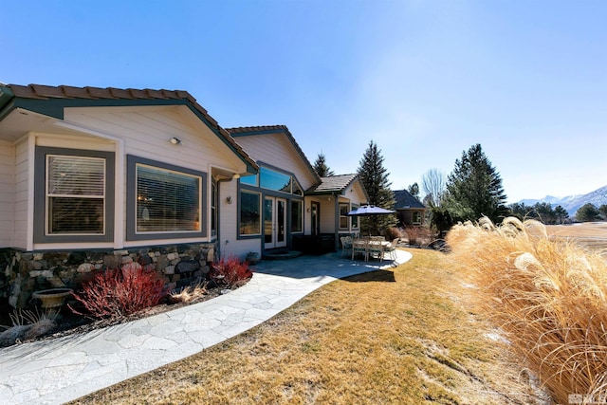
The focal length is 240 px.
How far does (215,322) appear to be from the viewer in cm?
434

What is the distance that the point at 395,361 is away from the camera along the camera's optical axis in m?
3.25

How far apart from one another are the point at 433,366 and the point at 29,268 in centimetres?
727

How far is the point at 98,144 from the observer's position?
5352 mm

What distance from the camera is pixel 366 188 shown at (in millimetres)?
23609

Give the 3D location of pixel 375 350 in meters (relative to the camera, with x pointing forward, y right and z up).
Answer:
(3.52, 1.04, -2.14)

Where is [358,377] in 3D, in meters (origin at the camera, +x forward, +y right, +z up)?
(2.92, 0.67, -2.10)

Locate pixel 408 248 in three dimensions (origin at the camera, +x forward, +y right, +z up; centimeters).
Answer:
(1742, 751, -326)

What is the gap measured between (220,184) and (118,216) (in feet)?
13.9

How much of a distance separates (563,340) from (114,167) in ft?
25.4

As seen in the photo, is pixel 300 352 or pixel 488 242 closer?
pixel 300 352

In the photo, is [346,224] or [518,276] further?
[346,224]

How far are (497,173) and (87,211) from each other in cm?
3238

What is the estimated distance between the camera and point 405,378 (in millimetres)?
2922

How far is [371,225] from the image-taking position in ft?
68.0

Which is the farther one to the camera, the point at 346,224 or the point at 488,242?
the point at 346,224

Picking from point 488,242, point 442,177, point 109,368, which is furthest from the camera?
point 442,177

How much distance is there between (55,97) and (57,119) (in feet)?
1.64

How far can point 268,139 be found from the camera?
12.1 meters

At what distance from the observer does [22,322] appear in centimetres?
434

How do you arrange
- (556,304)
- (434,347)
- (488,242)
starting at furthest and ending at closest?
(488,242)
(434,347)
(556,304)

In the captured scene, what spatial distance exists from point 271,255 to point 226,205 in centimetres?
320

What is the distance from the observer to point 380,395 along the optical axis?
8.59 feet
